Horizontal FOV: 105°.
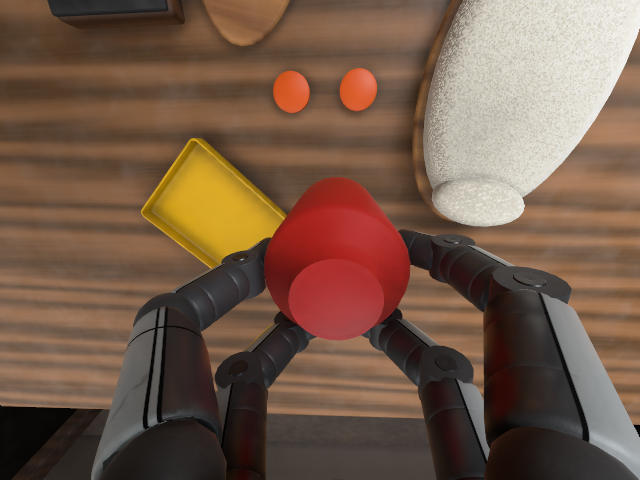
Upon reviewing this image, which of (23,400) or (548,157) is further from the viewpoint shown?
(23,400)

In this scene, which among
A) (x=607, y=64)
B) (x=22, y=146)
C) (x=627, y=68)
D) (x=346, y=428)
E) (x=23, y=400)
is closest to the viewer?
(x=607, y=64)

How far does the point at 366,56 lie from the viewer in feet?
0.937

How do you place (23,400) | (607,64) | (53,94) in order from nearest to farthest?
(607,64) → (53,94) → (23,400)

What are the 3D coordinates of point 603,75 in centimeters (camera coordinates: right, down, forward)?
(27.7, -16.1, 24.2)

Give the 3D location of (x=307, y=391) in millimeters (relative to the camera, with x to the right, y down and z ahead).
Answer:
(-25, 304, 496)

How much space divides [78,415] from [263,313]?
1.286 meters

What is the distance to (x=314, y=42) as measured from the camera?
0.927ft

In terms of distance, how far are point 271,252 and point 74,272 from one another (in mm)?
508

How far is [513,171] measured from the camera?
0.912 ft

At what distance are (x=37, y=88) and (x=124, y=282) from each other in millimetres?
285

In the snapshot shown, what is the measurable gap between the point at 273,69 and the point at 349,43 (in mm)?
92

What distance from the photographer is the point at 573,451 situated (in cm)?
3.3

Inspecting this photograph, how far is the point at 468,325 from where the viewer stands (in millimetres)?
420

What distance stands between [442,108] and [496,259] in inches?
9.51

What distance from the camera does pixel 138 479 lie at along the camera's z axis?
35 millimetres

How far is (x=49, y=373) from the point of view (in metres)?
0.510

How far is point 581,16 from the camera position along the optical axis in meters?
0.226

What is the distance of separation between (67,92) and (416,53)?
432 mm

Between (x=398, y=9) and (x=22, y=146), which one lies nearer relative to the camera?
(x=398, y=9)

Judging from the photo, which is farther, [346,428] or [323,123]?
[346,428]

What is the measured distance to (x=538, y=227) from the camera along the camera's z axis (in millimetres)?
352

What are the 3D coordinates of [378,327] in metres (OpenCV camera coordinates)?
(0.027, 0.040, 0.114)
